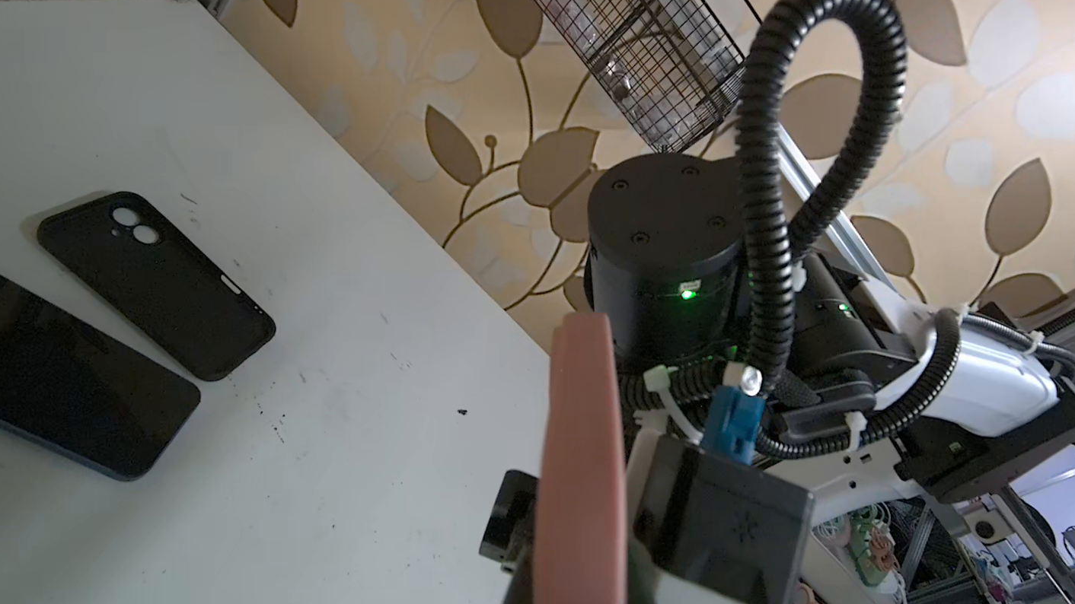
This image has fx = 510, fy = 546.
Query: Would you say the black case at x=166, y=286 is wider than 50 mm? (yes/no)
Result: Yes
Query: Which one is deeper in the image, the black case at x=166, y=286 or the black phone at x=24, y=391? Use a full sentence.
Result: For the black phone at x=24, y=391 versus the black case at x=166, y=286, the deeper object is the black case.
